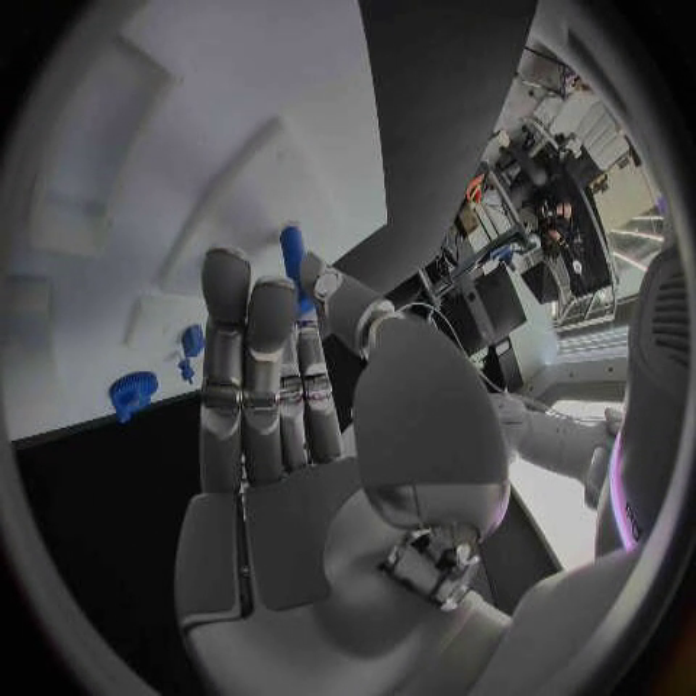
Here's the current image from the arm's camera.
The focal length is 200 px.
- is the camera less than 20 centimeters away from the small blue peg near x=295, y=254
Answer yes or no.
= yes
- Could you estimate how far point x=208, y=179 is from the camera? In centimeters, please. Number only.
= 6.6
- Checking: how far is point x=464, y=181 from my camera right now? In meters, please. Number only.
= 0.196
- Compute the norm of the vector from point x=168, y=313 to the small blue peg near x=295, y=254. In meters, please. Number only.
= 0.108
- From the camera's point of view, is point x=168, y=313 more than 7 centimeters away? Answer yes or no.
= yes
